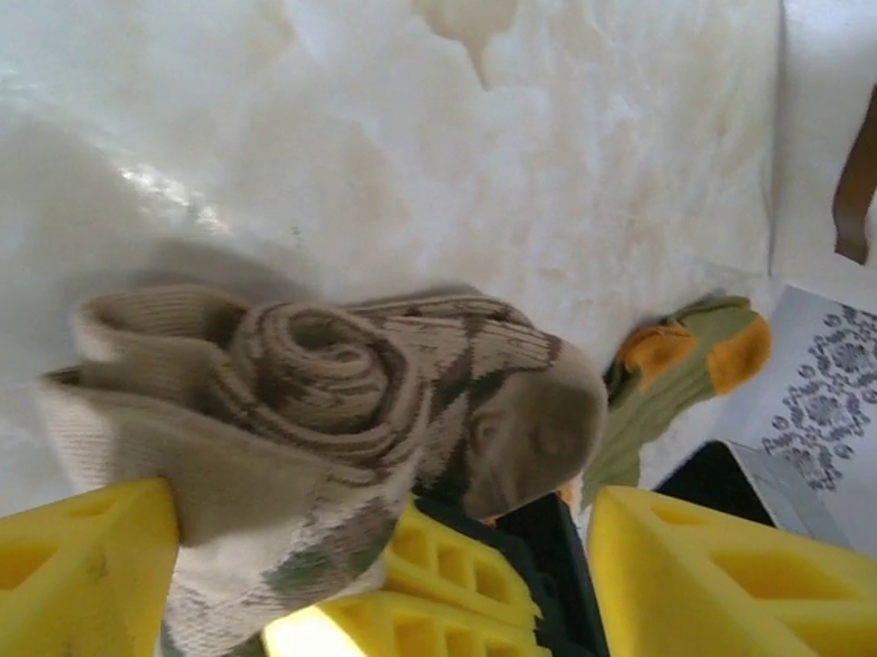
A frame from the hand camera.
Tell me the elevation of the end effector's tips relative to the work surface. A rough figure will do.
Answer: The tool tip's height over the work surface is 5 centimetres.
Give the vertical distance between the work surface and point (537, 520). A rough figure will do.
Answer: Point (537, 520) is 4 centimetres above the work surface.
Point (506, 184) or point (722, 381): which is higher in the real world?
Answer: Of point (506, 184) and point (722, 381), point (722, 381) is higher.
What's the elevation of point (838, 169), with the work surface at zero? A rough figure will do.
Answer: Measured up from the work surface, point (838, 169) is at 4 centimetres.
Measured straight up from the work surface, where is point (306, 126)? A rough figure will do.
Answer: Measured up from the work surface, point (306, 126) is at 0 centimetres.
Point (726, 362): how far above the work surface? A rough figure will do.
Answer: Relative to the work surface, the height of point (726, 362) is 2 centimetres.
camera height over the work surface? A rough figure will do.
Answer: The camera is 10 centimetres above the work surface.
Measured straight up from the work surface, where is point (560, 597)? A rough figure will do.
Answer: Relative to the work surface, the height of point (560, 597) is 6 centimetres.
